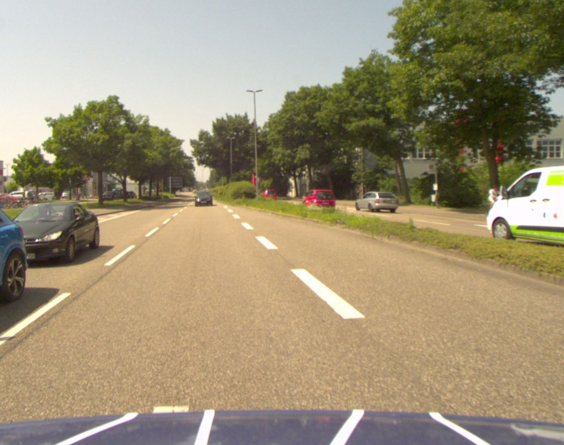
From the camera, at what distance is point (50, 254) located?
8.71 meters

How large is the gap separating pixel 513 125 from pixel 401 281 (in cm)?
2344

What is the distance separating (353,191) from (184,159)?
29137 mm

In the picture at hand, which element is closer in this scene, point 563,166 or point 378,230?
point 378,230

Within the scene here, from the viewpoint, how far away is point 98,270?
911cm

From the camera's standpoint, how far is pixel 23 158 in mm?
50474

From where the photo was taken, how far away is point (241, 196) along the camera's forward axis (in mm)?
45474

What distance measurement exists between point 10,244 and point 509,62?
19.6m

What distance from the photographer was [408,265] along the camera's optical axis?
31.6 feet

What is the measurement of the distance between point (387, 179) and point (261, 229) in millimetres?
47320

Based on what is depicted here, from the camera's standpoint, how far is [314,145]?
6077 centimetres

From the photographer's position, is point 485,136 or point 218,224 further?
point 485,136

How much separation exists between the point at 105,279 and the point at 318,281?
4.04 m

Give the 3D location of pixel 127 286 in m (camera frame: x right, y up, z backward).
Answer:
(-2.81, -1.14, -7.58)

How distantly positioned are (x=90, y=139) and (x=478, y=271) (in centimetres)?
3459

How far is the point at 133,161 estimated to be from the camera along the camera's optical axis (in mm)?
43997

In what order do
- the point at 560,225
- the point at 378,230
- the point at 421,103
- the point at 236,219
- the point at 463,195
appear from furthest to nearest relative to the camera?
the point at 463,195, the point at 421,103, the point at 236,219, the point at 378,230, the point at 560,225

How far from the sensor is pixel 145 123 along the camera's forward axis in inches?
1636

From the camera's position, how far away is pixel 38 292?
7.10 meters

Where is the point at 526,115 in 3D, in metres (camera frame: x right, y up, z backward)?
(12.58, 5.80, -25.56)

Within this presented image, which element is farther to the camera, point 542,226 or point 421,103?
point 421,103

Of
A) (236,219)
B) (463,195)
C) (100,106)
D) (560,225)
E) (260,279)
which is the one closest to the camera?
(260,279)

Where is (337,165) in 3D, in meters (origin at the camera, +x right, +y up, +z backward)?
(6.96, 7.91, -61.60)
